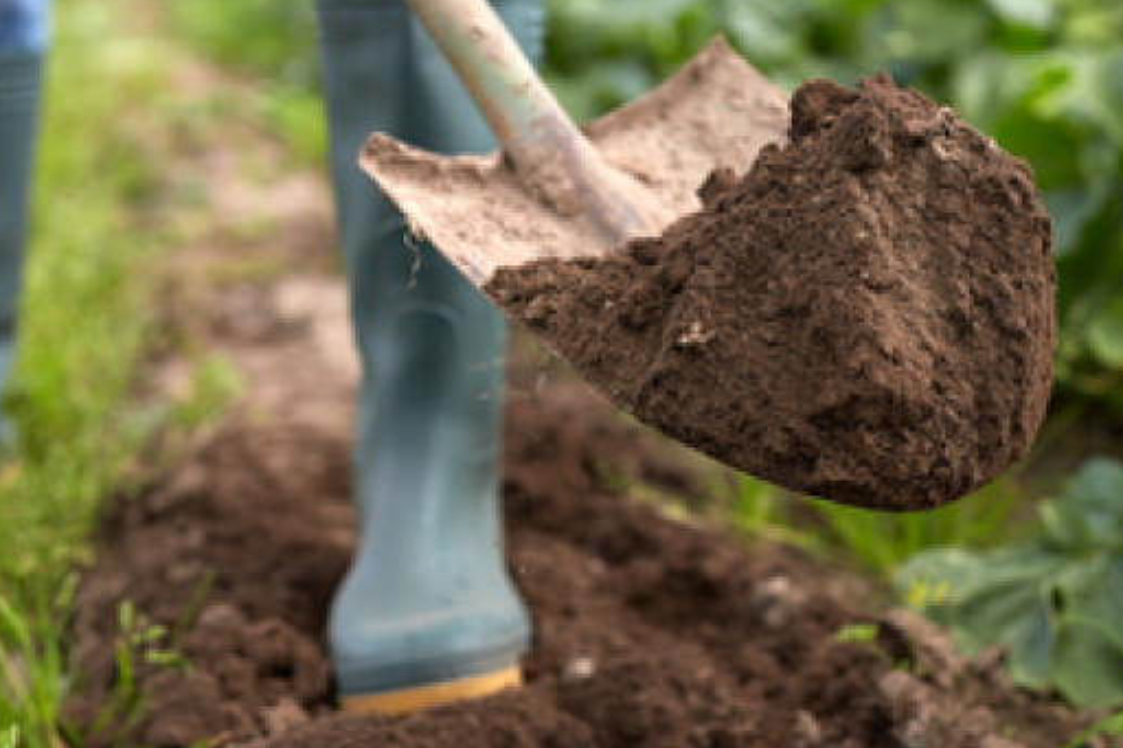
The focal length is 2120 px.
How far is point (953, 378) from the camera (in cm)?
84.7
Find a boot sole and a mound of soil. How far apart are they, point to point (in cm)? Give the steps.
Boot sole: at (433, 694), depth ~ 101.4 cm
Mound of soil: at (830, 306), depth ~ 83.7 cm
Gap in the image plane ~ 25.3 cm
Depth gap = 101.4 - 83.7 = 17.7 cm
Straight-line distance = sqrt(gap in the image plane**2 + depth gap**2) = sqrt(25.3**2 + 17.7**2) = 30.9 cm
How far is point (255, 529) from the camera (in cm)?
116.9
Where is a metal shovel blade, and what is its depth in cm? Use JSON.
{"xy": [626, 143], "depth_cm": 105.8}
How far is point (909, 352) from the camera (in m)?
0.834
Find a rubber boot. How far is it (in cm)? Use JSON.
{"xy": [417, 380], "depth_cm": 104.2}
